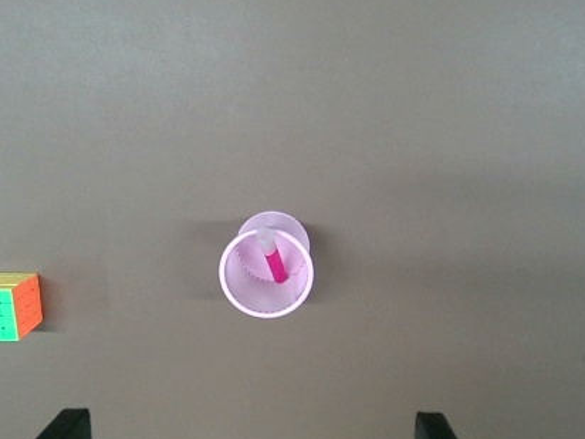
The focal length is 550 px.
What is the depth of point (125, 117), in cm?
59.1
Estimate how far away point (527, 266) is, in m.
0.614
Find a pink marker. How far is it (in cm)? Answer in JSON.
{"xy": [263, 235], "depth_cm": 50.7}
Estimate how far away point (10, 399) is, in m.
0.678
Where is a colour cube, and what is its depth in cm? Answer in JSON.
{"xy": [2, 303], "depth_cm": 58.6}
